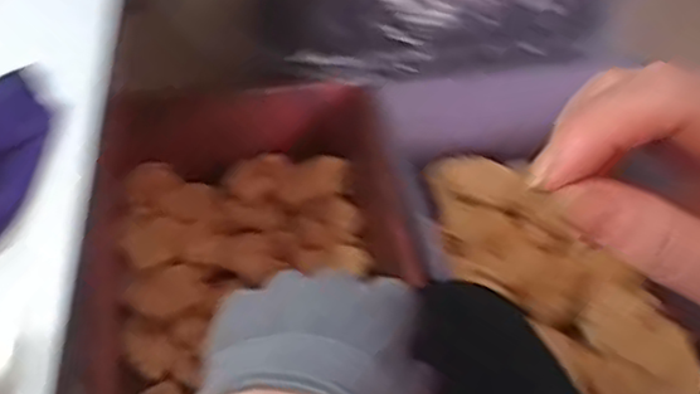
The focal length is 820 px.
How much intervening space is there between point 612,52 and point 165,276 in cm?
73.2

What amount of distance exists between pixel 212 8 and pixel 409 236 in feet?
1.68

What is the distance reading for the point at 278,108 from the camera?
123.8cm

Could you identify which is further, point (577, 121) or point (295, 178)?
point (295, 178)

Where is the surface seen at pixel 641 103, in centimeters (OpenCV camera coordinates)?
(7.9, -2.7, 24.8)

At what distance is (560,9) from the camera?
1.20 meters

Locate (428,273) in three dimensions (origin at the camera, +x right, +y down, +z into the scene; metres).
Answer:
(0.085, 0.088, 1.005)

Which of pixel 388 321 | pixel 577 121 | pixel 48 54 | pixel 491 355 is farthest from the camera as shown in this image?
pixel 491 355

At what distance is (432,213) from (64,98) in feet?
3.03

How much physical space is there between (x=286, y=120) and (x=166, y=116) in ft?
0.60

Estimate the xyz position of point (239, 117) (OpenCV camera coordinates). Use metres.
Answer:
(-0.169, -0.121, 1.233)

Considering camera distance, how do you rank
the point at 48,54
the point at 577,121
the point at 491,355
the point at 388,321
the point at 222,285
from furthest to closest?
the point at 222,285 > the point at 491,355 > the point at 48,54 > the point at 388,321 > the point at 577,121

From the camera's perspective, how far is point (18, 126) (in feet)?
1.46

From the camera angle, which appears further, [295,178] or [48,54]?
[295,178]

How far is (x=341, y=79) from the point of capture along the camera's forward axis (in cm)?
122.7

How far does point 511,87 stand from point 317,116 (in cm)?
27.7

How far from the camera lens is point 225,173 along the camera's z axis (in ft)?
4.11

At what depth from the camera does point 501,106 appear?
1.24 m

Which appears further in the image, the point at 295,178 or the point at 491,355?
the point at 295,178

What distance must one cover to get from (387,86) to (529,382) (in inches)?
23.34

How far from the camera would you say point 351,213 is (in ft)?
4.11

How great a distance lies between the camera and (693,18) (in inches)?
51.61

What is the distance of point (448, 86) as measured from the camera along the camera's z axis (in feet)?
4.04
